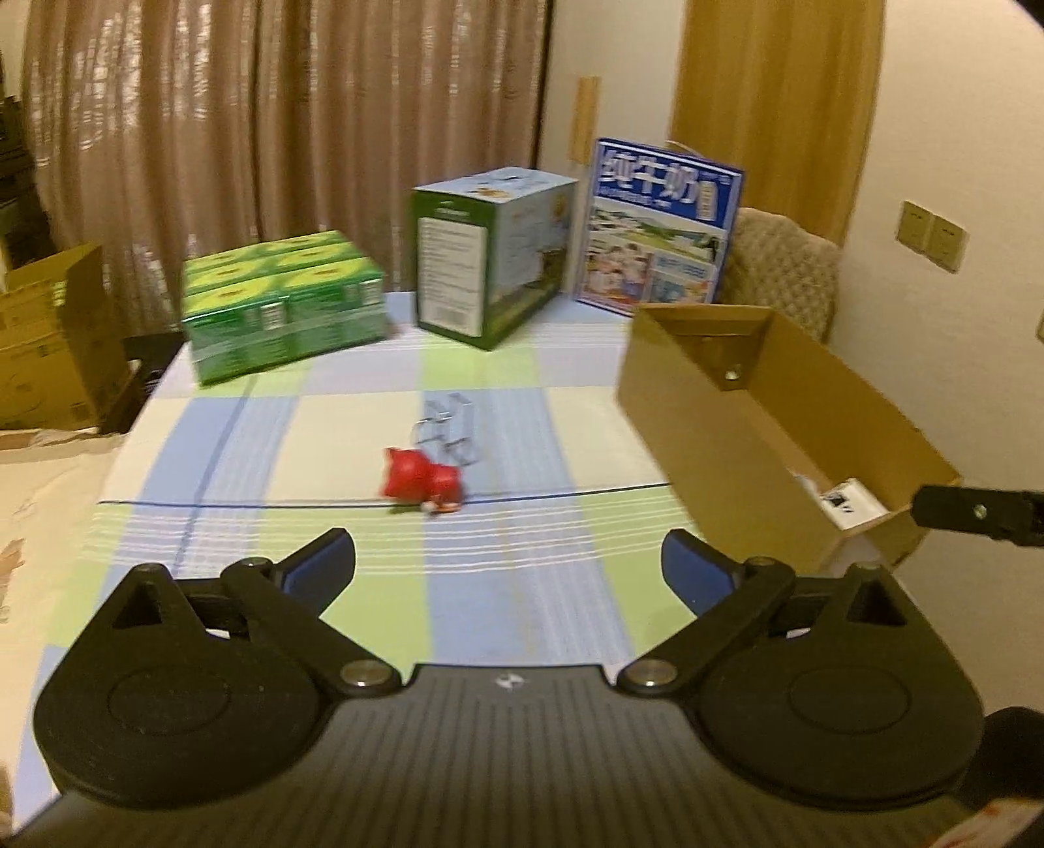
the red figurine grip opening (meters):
0.04
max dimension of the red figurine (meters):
0.07
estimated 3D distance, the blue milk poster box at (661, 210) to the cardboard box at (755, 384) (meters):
0.29
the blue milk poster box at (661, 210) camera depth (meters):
0.65
